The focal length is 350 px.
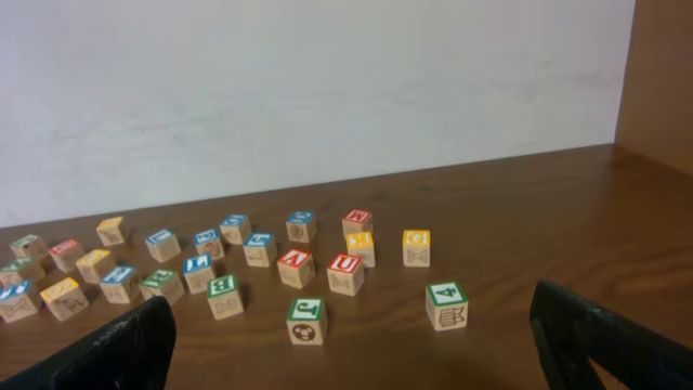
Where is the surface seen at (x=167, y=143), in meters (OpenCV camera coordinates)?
(-0.296, -0.083, 0.589)

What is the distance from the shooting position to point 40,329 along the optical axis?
1.246 ft

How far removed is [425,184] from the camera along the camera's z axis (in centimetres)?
59.1

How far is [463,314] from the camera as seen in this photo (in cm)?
31.5

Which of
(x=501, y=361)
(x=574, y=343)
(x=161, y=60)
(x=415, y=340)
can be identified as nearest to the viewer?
(x=574, y=343)

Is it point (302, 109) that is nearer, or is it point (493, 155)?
point (302, 109)

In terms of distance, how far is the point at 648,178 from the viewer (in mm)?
525

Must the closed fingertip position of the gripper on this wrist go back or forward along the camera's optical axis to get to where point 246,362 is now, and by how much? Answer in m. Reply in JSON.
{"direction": "forward", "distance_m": 0.219}

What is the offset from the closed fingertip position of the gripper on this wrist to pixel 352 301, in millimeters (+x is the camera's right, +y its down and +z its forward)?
(10, 79, 272)

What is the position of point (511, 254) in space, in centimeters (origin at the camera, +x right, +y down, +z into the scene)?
(19.6, 7.1, 40.6)

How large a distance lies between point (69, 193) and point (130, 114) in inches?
7.59

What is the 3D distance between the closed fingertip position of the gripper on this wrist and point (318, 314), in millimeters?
235

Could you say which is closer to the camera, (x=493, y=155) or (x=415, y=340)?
(x=415, y=340)

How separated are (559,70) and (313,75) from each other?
417 millimetres

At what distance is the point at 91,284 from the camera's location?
44.2 centimetres

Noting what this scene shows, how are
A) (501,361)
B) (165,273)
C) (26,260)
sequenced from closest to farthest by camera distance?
1. (501,361)
2. (165,273)
3. (26,260)

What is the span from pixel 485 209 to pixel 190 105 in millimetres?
485

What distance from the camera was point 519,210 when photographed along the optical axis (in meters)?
0.486

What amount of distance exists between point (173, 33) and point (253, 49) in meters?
0.119

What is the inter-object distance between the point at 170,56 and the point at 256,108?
14.6cm

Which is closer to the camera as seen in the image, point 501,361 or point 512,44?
point 501,361

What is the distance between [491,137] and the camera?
63.3 centimetres

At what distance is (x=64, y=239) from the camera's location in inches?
21.90

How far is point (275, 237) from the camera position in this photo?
0.495m

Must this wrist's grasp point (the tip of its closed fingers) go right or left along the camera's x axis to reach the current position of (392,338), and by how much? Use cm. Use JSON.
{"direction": "right", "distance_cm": 4.5}

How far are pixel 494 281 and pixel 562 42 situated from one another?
44.5 centimetres

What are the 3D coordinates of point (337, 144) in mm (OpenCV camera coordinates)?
(-10, -84, 615)
